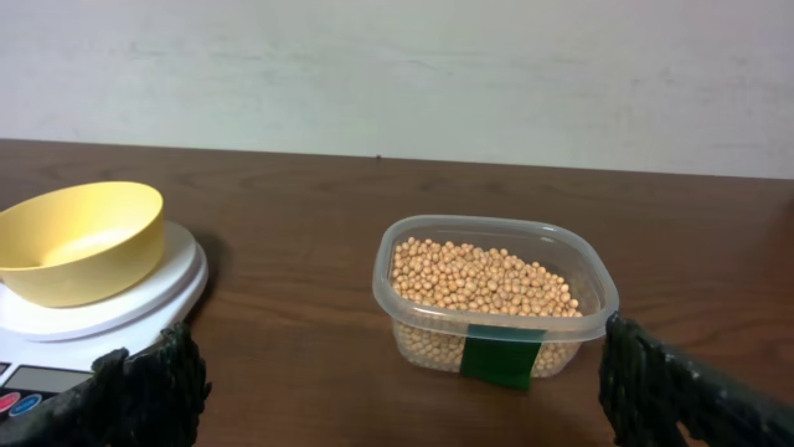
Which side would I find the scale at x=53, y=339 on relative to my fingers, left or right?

Left.

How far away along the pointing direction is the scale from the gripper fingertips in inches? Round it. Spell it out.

Six inches.

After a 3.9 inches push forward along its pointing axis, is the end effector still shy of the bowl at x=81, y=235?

Yep.

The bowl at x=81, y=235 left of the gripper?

Yep.

